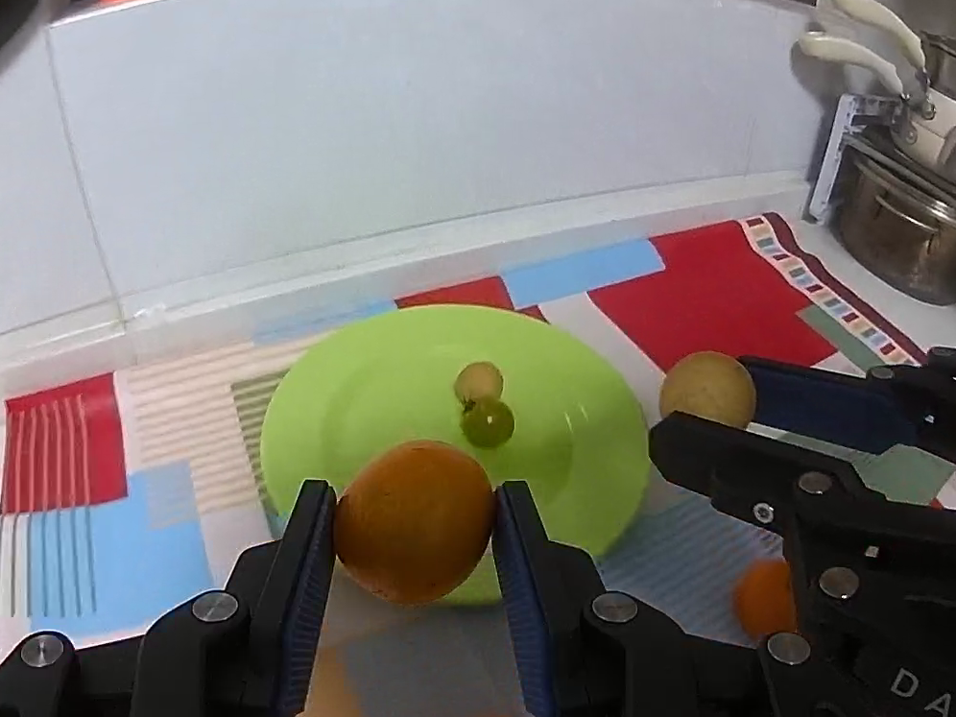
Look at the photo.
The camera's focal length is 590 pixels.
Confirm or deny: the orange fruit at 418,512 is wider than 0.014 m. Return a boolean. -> true
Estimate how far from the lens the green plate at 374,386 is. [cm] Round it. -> approx. 37 cm
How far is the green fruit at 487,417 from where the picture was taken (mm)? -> approx. 328 mm
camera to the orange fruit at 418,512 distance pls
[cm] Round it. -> approx. 11 cm
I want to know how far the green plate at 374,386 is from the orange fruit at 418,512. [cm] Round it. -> approx. 26 cm
